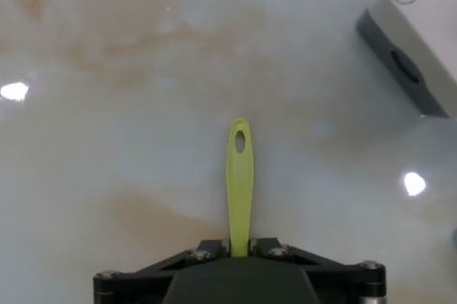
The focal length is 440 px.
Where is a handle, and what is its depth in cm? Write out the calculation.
Pixel: (240, 169)
Edge pixels: (227, 188), (253, 188)
Size in the image = 253 − 227 = 26 px
Real size ≈ 1.6 cm
Distance = focal length × real size / size in the image = 440 × 1.6 / 26 = 27.1 cm
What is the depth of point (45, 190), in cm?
28.9
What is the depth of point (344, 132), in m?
0.27
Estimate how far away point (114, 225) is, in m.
0.29
